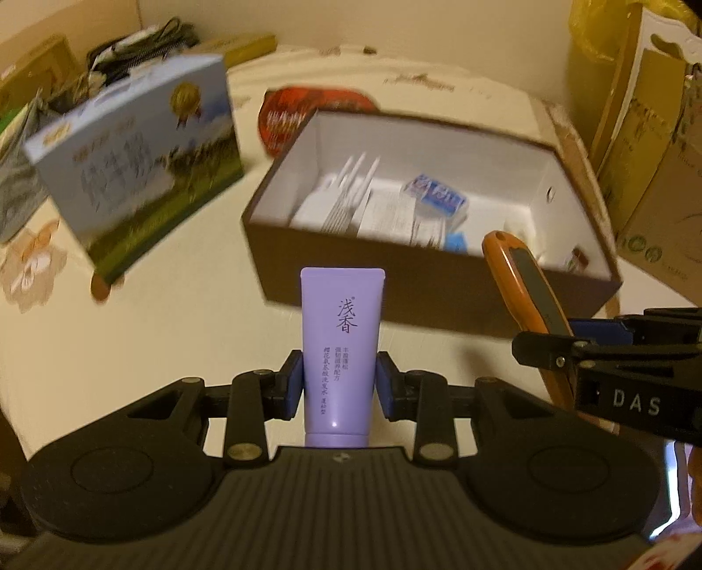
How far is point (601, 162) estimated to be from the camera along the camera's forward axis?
552 mm

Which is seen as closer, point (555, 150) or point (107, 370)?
point (107, 370)

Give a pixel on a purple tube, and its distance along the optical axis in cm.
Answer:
[340, 346], 14.7 cm

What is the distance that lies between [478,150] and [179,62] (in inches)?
16.99

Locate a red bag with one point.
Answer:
[306, 109]

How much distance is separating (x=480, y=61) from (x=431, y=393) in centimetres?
113.4

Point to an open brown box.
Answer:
(390, 270)

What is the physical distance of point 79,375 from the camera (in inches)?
10.80

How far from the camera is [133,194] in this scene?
0.328m

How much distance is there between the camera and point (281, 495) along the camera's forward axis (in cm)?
4.9

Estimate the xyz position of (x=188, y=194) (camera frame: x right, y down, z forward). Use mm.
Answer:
(-211, -117, 407)

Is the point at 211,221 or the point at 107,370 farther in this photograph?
the point at 211,221

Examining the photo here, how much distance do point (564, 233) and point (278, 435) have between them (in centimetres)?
38.7

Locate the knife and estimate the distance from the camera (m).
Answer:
(521, 285), 0.158 m

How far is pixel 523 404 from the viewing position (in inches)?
3.01

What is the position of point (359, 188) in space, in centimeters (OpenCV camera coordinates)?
(2.7, -13.1, 46.2)

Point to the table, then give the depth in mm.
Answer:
[131, 342], 305 mm

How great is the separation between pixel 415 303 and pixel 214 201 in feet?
1.086

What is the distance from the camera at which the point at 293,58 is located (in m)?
0.901

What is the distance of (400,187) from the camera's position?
464 mm

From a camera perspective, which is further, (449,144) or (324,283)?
(449,144)

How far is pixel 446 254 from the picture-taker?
232 millimetres
